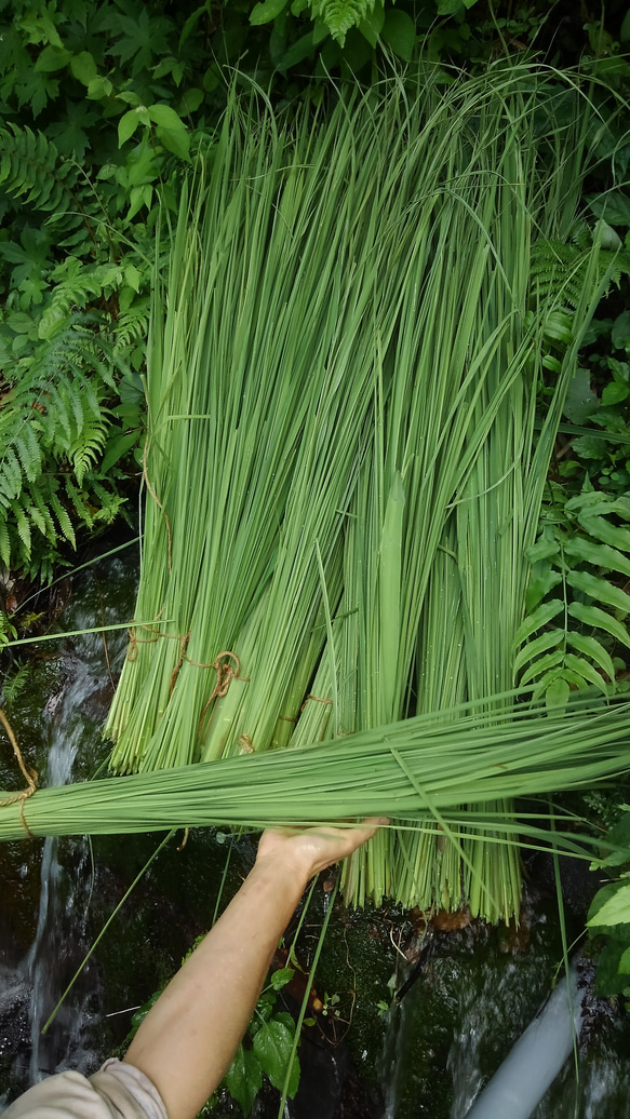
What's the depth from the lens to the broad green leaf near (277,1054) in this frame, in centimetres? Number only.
107.6
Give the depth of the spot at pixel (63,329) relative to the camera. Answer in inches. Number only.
46.9
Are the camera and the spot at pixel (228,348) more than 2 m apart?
no
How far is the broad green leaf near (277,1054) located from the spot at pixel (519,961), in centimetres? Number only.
35.6
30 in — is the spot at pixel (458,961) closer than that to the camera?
no
